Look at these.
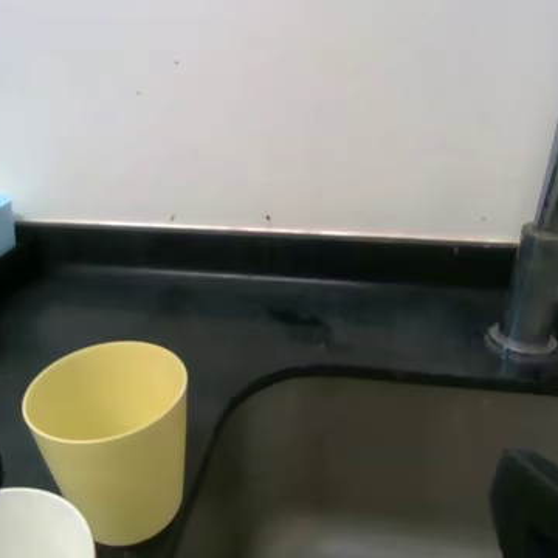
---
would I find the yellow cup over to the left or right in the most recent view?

Left

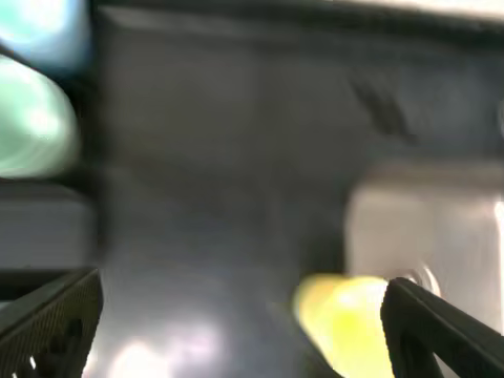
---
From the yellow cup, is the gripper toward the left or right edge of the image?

Left

